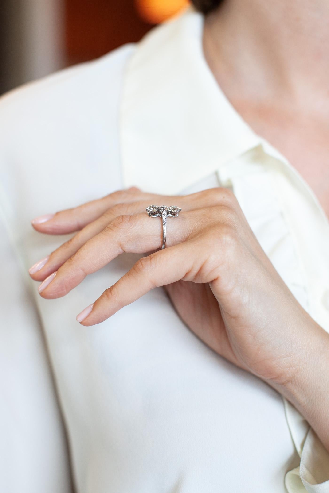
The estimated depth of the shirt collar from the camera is 32 cm.
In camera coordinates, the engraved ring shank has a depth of 25 cm.
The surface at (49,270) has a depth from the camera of 26 cm.
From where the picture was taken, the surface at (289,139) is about 35 cm away.
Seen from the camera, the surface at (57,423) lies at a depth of 32 cm.
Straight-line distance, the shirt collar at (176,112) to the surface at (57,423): 18 cm.
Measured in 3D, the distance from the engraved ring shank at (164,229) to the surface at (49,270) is 5 cm.
